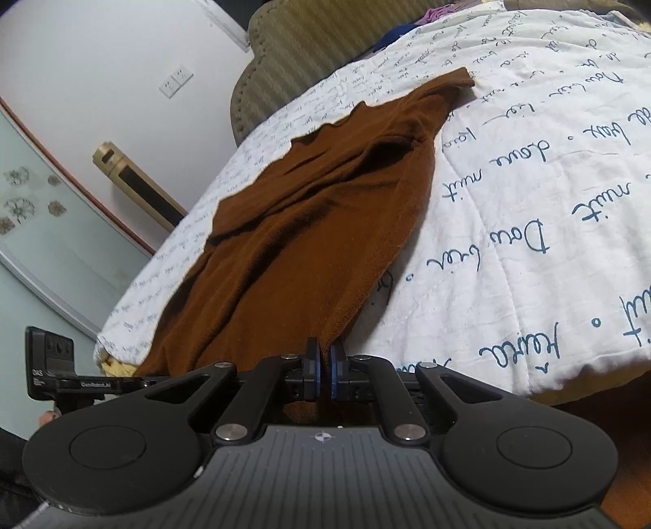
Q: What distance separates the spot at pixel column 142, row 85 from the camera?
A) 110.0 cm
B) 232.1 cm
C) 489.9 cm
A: A) 110.0 cm
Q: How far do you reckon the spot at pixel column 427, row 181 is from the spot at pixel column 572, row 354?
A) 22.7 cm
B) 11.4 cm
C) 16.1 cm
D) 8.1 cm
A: C) 16.1 cm
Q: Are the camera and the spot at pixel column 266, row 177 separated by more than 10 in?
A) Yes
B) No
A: A) Yes
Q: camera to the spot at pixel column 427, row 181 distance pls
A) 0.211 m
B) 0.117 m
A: A) 0.211 m
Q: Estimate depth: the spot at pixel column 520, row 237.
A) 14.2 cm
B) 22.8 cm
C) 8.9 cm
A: A) 14.2 cm
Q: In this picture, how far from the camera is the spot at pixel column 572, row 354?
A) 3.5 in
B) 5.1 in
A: A) 3.5 in
